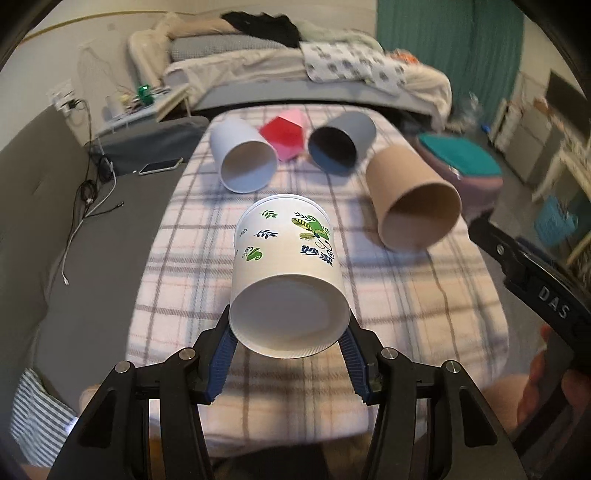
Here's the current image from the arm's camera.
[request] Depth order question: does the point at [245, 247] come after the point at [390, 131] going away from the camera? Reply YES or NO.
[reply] NO.
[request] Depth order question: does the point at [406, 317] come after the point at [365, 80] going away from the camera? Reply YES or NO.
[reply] NO.
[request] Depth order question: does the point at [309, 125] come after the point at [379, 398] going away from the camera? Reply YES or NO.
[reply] YES.
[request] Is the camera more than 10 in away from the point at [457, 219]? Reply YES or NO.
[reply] NO.
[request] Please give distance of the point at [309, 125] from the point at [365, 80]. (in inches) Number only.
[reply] 44.8
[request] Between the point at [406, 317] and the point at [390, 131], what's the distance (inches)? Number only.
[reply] 15.3
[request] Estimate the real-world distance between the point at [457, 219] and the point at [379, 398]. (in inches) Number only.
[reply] 7.6
